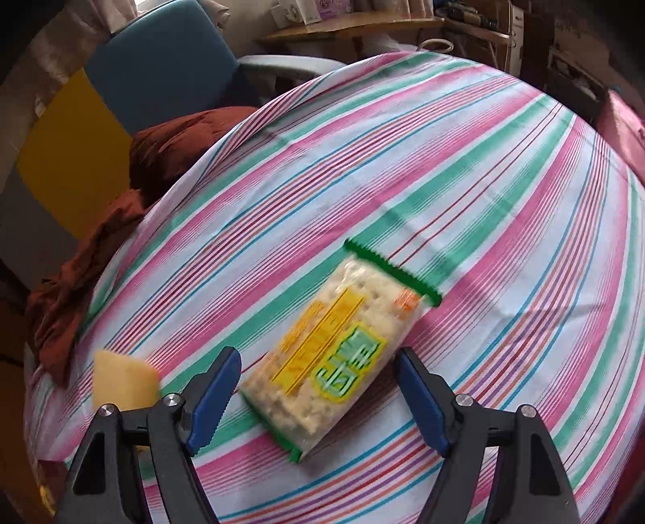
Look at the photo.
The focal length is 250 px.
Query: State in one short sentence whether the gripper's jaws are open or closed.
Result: The gripper's jaws are open.
Query: Looking at this photo, is the cracker packet at pixel column 343, row 347 farther from the camera than the striped cloth at pixel column 464, row 169?
Result: no
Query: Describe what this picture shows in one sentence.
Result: A two-jawed black gripper with blue pads reaches towards a clear and green snack packet on a striped cloth, with a pale yellow block beside it and a chair draped with brown fabric in the background.
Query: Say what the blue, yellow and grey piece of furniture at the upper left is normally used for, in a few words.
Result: Sitting on.
Query: Order pixel column 442, row 403 and pixel column 517, row 371 by distance to the camera: which is closest?
Result: pixel column 442, row 403
